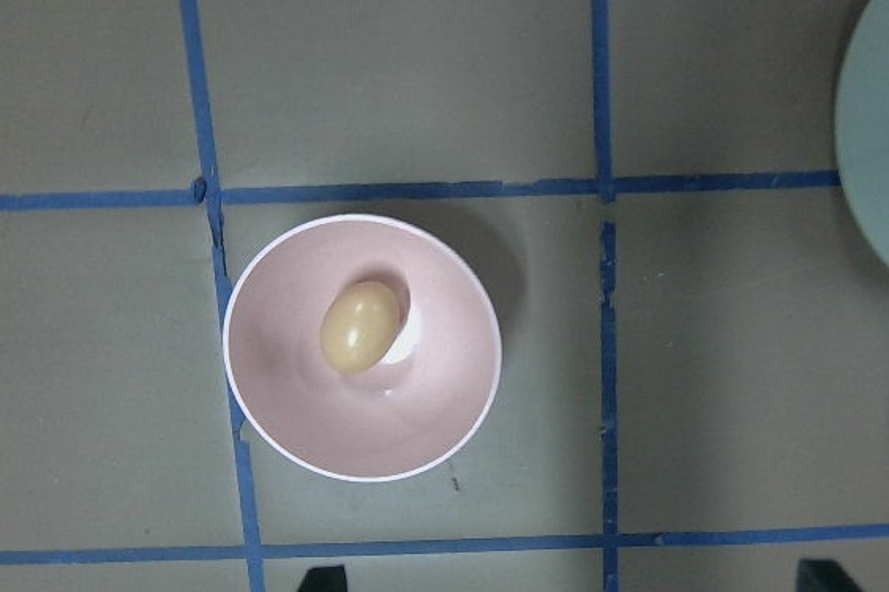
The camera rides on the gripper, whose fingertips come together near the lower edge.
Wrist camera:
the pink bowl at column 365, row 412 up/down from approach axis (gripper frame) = down 3.3 centimetres
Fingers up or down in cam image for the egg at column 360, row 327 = up
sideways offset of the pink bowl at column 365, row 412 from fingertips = left 10.4 centimetres
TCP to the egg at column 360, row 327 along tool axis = 26.3 centimetres
